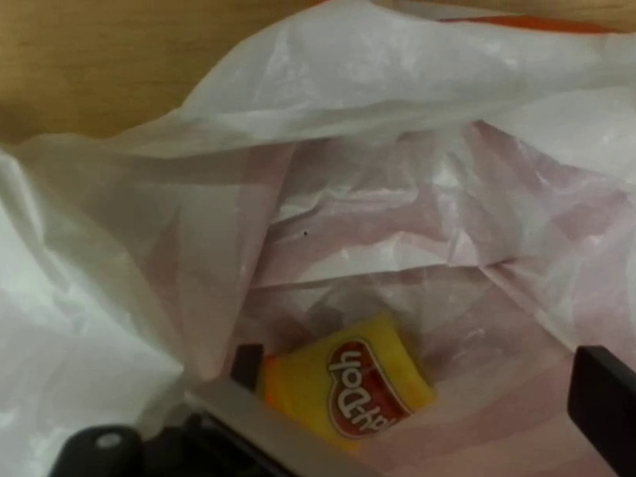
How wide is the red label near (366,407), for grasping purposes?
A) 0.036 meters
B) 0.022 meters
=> B
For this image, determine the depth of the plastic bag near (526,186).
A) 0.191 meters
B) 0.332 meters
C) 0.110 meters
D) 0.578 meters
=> A
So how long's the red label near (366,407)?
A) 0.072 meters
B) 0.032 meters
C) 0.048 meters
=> B
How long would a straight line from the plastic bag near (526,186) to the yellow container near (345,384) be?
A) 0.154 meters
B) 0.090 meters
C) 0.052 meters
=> B
